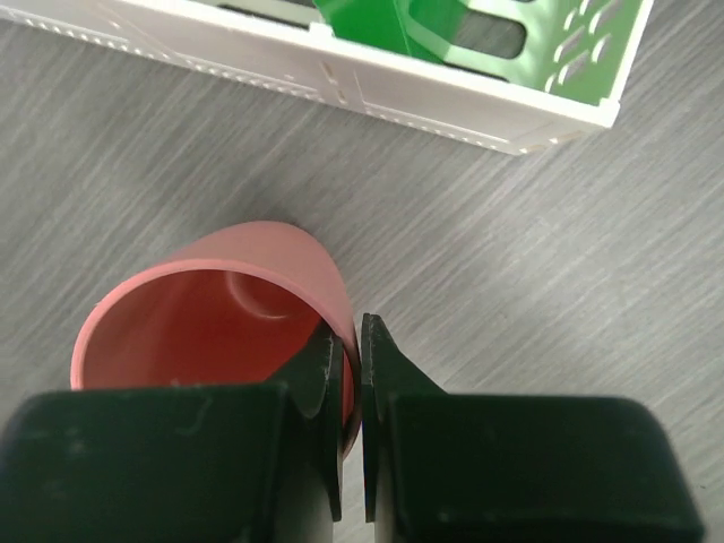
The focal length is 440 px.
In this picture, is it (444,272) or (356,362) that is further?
(444,272)

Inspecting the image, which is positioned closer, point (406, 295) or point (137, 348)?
point (137, 348)

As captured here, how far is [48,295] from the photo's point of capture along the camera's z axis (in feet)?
0.757

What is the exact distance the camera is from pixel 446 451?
0.031 m

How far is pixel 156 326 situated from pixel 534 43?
0.629 ft

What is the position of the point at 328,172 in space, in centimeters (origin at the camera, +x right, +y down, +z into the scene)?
(-1.7, -4.7, 21.2)

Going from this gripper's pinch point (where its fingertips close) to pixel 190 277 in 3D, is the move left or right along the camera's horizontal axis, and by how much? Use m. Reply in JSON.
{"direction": "left", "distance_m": 0.064}

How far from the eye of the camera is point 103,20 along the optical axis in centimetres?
15.6

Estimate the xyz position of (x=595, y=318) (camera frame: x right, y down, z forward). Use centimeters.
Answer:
(11.5, 2.3, 21.8)

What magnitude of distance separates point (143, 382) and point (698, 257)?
0.245 m

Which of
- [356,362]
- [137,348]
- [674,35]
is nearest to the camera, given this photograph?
[356,362]

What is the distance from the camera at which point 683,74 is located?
7.73 inches

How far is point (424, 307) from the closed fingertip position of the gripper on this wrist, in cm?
7.9

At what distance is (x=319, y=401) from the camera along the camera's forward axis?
0.075 m

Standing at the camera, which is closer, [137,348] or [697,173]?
[137,348]

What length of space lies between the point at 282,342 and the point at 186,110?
0.120m

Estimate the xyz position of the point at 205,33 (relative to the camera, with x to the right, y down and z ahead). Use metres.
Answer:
(-0.048, -0.073, 0.134)

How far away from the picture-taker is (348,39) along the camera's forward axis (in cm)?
12.3

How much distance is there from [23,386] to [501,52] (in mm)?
299

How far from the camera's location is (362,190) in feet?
0.697

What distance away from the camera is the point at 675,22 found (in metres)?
0.193

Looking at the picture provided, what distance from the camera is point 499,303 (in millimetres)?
219

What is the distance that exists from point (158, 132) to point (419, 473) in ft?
0.734

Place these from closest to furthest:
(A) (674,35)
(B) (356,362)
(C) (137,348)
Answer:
(B) (356,362) → (C) (137,348) → (A) (674,35)

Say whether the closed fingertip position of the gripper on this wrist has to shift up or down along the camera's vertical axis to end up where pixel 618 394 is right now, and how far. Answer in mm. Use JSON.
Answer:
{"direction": "down", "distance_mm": 45}

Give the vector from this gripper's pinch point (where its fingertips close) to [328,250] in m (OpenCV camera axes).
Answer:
(-0.014, -0.028, 0.070)

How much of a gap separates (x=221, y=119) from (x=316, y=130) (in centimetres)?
4.6
